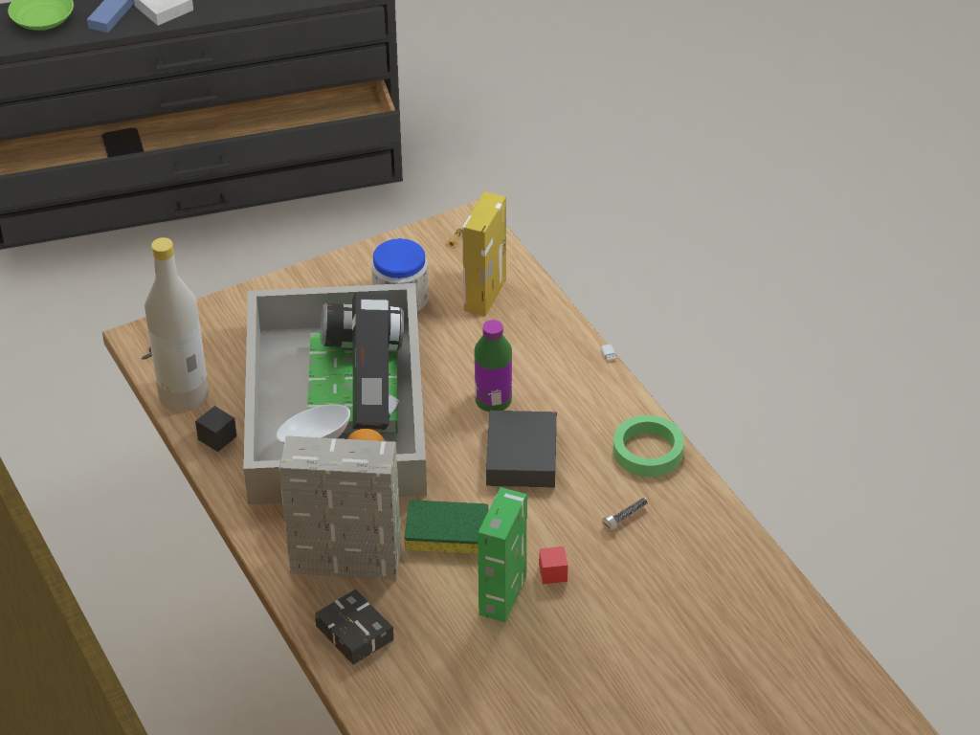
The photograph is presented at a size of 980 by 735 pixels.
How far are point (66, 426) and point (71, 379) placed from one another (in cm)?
12.8

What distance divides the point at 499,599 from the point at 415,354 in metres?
0.47

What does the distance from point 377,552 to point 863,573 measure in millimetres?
1194

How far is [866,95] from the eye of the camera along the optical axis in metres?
4.92

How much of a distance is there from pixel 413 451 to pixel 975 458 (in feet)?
4.35

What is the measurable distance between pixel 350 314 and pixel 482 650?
0.60 m

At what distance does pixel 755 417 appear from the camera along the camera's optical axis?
4.20m

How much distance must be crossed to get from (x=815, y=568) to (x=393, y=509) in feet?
3.85

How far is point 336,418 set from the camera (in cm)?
325.7

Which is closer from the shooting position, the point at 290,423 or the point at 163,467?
the point at 290,423

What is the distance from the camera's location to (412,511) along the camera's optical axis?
314.6 centimetres

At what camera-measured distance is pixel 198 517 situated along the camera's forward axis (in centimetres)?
402.0

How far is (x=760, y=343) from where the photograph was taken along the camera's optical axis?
434.4cm

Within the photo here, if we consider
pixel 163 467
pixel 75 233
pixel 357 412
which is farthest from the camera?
pixel 75 233

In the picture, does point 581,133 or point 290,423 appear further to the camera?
point 581,133

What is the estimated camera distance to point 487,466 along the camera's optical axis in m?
3.20

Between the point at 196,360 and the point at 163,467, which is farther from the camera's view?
the point at 163,467

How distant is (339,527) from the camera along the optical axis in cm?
302.3

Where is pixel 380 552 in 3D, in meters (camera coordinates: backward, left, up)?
(-3.052, 0.152, -0.256)

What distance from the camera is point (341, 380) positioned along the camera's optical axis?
131.32 inches

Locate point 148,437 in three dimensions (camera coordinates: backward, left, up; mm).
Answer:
(-4166, 645, -133)

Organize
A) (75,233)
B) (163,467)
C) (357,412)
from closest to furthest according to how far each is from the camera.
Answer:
(357,412), (163,467), (75,233)

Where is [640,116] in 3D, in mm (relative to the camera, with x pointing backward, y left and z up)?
(-4871, -333, 555)
